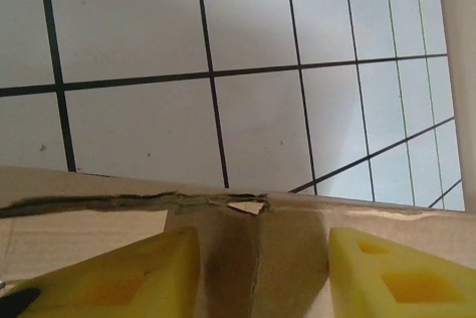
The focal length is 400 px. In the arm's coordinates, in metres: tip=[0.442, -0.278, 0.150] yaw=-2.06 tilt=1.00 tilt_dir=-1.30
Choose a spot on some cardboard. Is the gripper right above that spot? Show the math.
Cardboard: pixel (12, 224)
Where the gripper would land: (261, 245)
Offset right in the picture ≈ -0.012 m
Offset up in the picture ≈ -0.007 m, after correcting for the viewing angle (in raw pixels, the point is above the landing spot)
Picture right, in the arm's axes = (cos(yaw), sin(yaw)) = (cos(-2.06), sin(-2.06)) = (-0.470, -0.883)
Picture up, in the arm's axes = (-sin(yaw), cos(yaw)) = (0.883, -0.470)
Move = offset right × picture right + offset up × picture up = -0.012 × (-0.470, -0.883) + (-0.007) × (0.883, -0.470) = (-0.001, 0.014) m
New position = tip + move = (0.442, -0.278) + (-0.001, 0.014) = (0.441, -0.264) m
Length of the move = √((-0.001)² + 0.014²) = 0.014 m
Lined up (within 0.02 m)? 0.014 < 0.02, so yes
